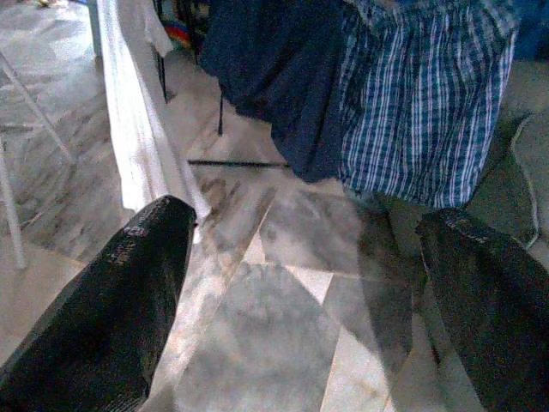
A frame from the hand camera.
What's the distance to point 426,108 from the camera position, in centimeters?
It's about 53.9 centimeters away.
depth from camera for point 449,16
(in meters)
Around 0.474 meters.
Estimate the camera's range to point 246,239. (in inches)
Somewhere near 41.0 inches.
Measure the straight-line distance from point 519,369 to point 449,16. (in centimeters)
Just about 53.9 centimeters.
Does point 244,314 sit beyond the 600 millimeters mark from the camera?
yes
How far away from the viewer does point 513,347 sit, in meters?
Its depth is about 0.064 meters.
